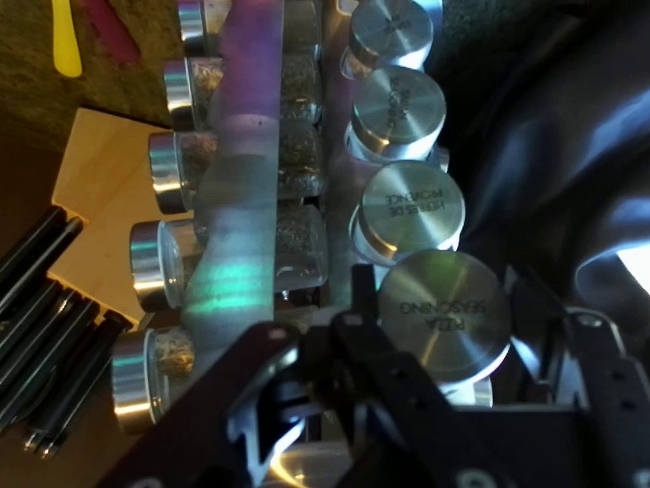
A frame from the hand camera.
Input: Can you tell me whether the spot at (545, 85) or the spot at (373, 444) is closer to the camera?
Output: spot at (373, 444)
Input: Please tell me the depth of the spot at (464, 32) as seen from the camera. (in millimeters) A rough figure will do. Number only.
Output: 425
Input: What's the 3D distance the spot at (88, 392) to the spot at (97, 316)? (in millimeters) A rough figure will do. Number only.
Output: 69
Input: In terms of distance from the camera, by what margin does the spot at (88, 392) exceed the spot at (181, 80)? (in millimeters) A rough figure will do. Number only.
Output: 229
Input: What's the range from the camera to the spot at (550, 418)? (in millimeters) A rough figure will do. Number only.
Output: 92
